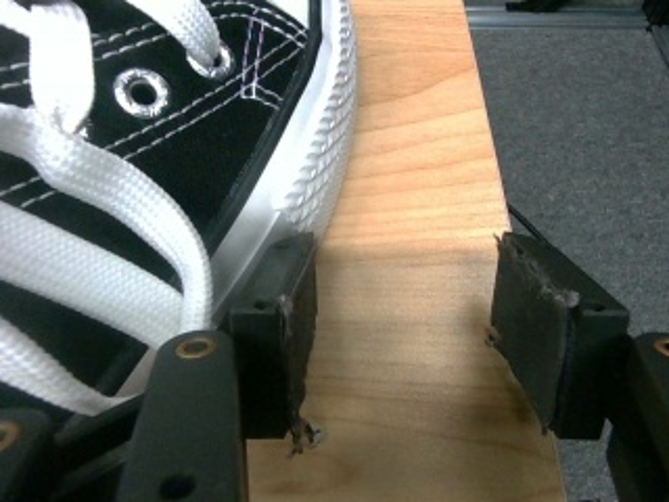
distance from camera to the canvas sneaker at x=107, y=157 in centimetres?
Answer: 7.8
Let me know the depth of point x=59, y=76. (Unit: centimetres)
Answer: 8.0
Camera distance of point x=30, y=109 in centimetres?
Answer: 7.3
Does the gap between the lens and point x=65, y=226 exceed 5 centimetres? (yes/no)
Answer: yes
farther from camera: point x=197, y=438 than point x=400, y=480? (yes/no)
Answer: no
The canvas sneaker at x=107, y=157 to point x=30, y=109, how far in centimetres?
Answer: 1.2
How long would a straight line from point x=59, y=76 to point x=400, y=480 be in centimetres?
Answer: 9.8
